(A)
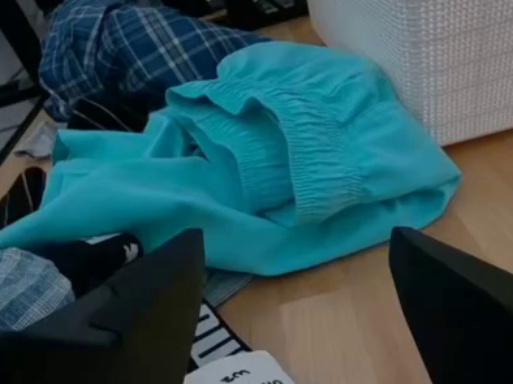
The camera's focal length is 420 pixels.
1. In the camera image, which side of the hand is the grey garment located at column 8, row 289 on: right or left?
left
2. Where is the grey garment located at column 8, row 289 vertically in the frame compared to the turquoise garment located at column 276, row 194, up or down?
down
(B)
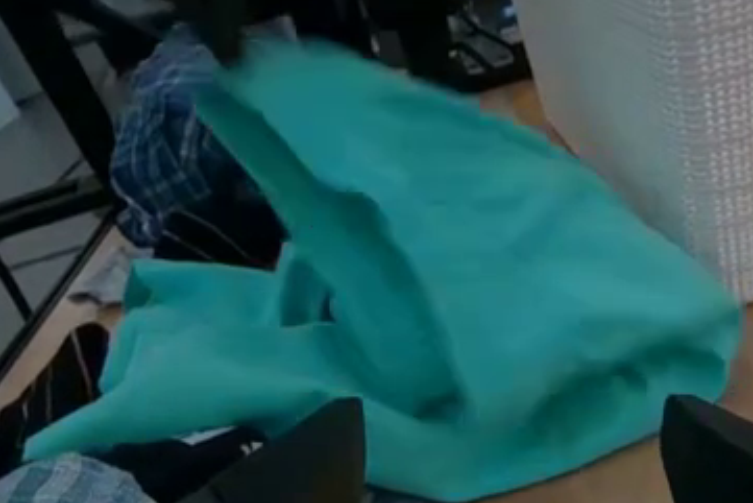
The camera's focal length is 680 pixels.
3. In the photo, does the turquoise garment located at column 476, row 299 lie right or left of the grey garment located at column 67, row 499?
right
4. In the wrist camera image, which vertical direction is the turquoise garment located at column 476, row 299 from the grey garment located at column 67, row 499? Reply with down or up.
up
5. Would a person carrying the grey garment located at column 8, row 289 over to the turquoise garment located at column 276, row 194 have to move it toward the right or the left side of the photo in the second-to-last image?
right
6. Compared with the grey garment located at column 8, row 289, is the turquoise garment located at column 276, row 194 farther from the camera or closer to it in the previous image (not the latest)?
farther
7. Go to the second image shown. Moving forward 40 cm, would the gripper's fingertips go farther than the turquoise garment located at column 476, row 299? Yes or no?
yes
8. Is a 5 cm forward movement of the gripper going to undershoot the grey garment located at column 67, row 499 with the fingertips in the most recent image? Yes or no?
yes
